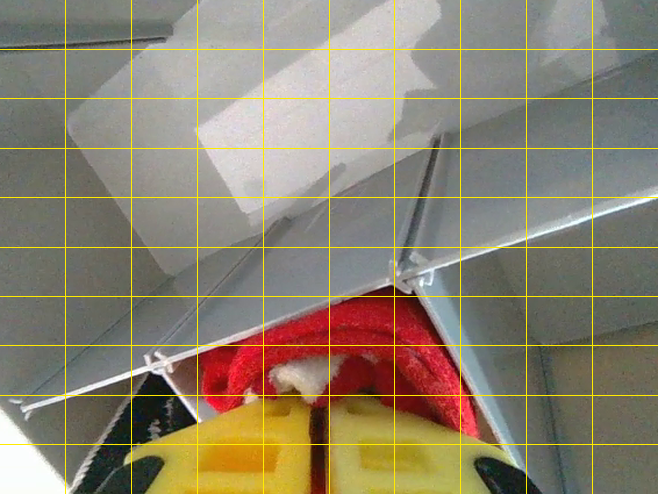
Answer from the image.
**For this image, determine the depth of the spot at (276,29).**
~0.136m

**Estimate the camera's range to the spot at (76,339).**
~0.151m

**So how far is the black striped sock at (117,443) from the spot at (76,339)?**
~0.043m

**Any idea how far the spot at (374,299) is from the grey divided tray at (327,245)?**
~0.031m

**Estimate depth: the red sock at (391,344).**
~0.075m

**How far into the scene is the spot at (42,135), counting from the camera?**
~0.162m

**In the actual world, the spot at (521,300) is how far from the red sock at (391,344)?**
~0.094m

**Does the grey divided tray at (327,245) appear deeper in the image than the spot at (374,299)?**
Yes

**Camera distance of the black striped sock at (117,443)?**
~0.125m

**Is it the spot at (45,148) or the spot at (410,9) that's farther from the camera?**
The spot at (45,148)

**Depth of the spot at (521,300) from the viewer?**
~0.152m

